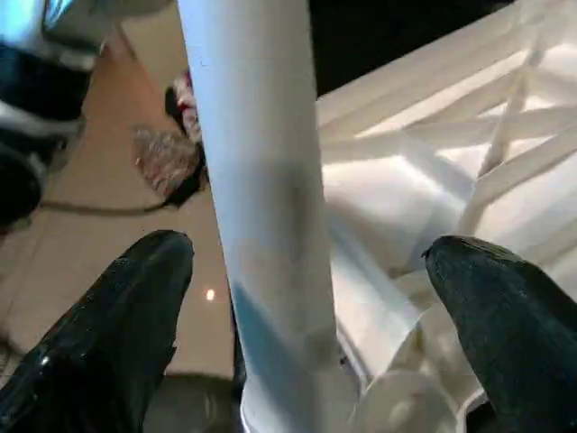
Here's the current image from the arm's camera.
* **distance between the point at (386, 402) and the point at (518, 359) (m):** 0.159
* **distance between the point at (21, 122) and the point at (123, 406) (m):** 0.269
* **distance between the point at (123, 328) and the point at (160, 350) (m):** 0.016
* **farther object (the point at (123, 328) | the point at (386, 402)):** point at (386, 402)
* **depth of the point at (160, 350) (m):** 0.077
* **the point at (21, 122) or the point at (518, 359) farther away:** point at (21, 122)
* **depth at the point at (123, 406) (m):** 0.063
